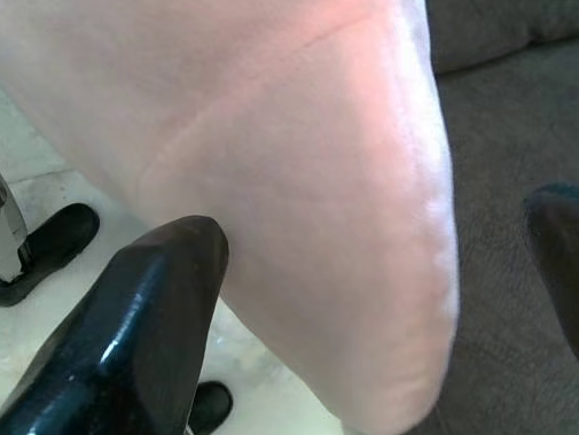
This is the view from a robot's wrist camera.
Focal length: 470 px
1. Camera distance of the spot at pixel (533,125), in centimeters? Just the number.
31.4
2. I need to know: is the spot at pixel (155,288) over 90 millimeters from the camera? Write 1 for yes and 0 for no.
0
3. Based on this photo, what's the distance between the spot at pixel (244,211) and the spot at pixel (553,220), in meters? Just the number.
0.064
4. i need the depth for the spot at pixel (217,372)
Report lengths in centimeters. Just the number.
67.2
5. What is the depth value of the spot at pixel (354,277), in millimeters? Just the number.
100
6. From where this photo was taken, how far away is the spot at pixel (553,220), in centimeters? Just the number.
8.6
